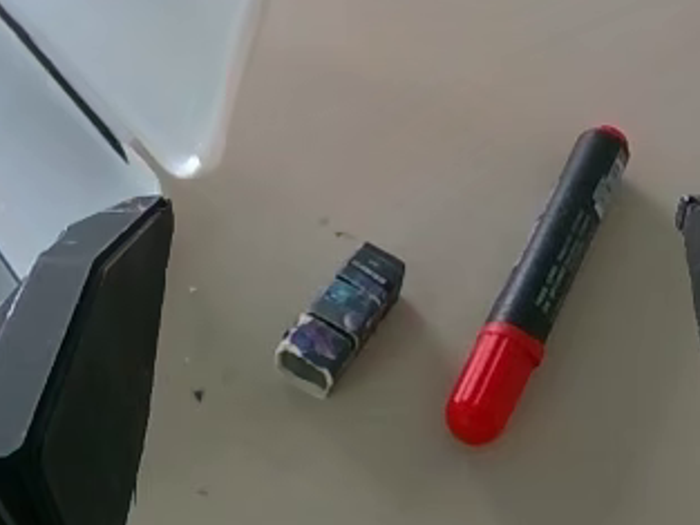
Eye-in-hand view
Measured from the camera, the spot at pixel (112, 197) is 26.7 centimetres away.
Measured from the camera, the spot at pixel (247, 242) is 27.0 centimetres away.
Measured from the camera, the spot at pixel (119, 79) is 27.3 centimetres away.
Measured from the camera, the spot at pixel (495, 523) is 22.7 centimetres away.
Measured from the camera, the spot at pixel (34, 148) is 27.8 centimetres away.
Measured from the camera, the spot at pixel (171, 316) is 25.3 centimetres away.
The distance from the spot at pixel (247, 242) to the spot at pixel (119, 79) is 6.6 centimetres.
